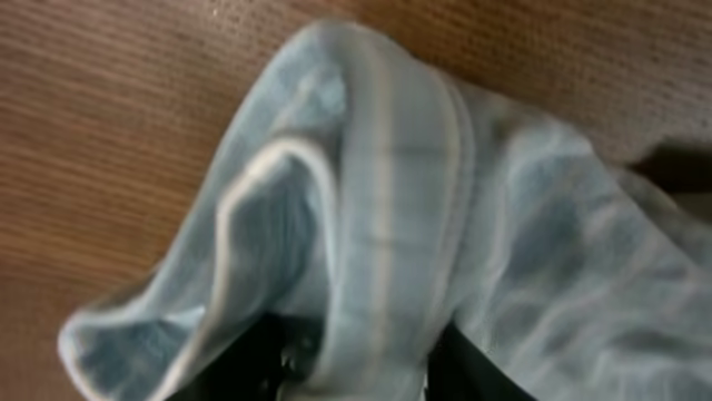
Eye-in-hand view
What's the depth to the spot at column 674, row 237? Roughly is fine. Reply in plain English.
Maybe 8 centimeters.
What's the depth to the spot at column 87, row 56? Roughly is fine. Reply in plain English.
Maybe 8 centimeters.
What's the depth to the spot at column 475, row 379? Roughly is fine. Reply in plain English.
Maybe 6 centimeters.
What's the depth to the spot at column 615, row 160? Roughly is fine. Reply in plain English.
Maybe 8 centimeters.
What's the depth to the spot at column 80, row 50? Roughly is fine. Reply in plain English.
Maybe 7 centimeters.
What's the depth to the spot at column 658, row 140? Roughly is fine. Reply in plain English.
Maybe 8 centimeters.
